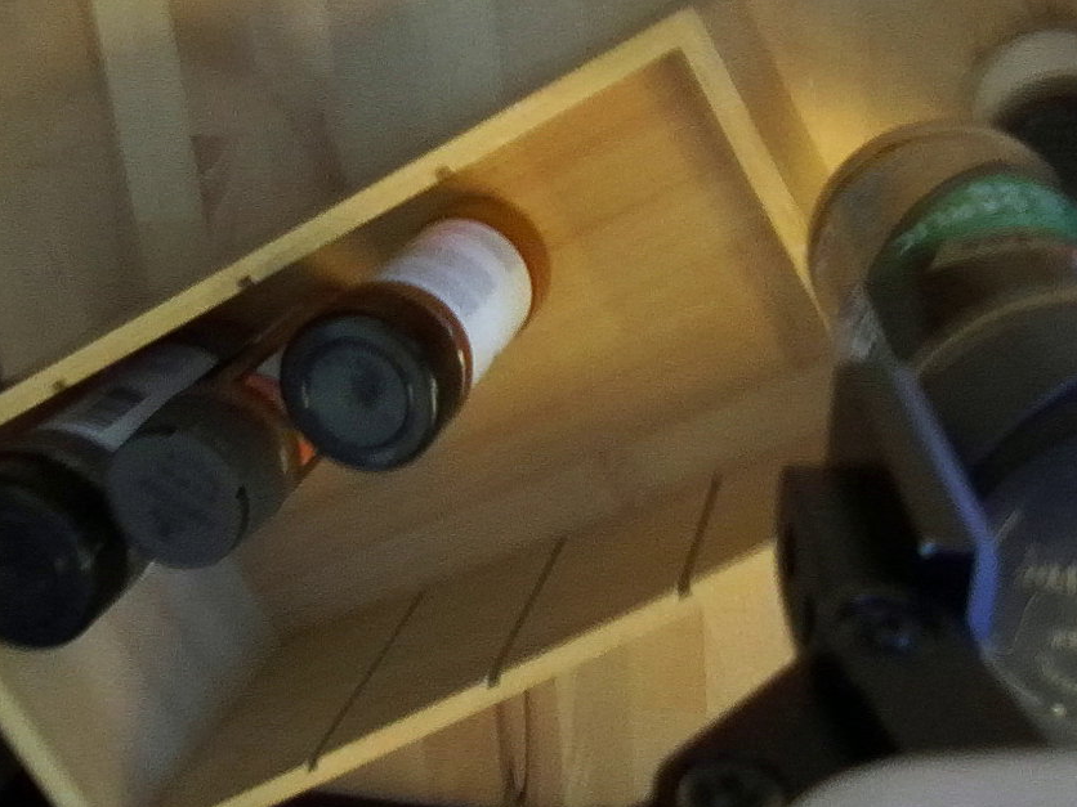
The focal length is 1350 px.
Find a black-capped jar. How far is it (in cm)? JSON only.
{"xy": [401, 344], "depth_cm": 33.3}
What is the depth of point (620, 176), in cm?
41.8
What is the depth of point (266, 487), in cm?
36.9
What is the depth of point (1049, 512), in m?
0.14
